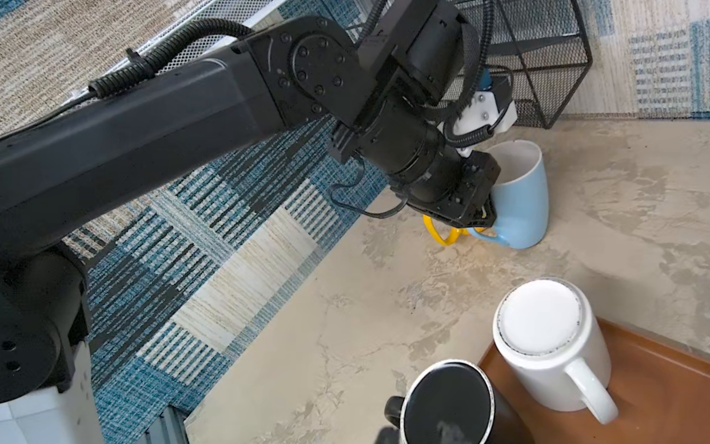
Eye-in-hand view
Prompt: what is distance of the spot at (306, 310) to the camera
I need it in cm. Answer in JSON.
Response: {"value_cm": 66.0}

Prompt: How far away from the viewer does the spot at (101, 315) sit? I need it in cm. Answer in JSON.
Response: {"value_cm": 65.6}

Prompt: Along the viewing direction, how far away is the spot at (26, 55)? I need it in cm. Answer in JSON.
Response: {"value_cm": 56.6}

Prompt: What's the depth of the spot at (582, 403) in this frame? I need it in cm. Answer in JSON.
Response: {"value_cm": 29.7}

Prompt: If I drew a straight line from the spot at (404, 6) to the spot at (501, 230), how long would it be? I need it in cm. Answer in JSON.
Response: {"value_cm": 25.9}

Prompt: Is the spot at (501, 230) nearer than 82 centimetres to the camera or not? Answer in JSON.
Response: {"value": true}

